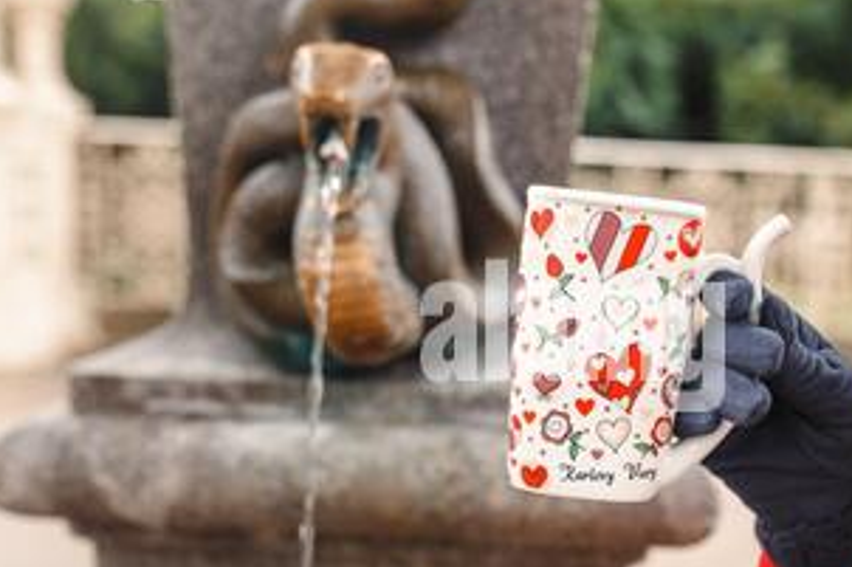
real distance the black glove at (805,449) to the white ceramic mug at (610,342): 0.13 metres
camera-to-white ceramic mug at (610,342) distance: 0.80 metres
depth reading for the black glove at (805,449): 0.89 metres
the surface at (393,540) distance from lens: 1.33 metres
the surface at (9,452) depth: 1.33 metres
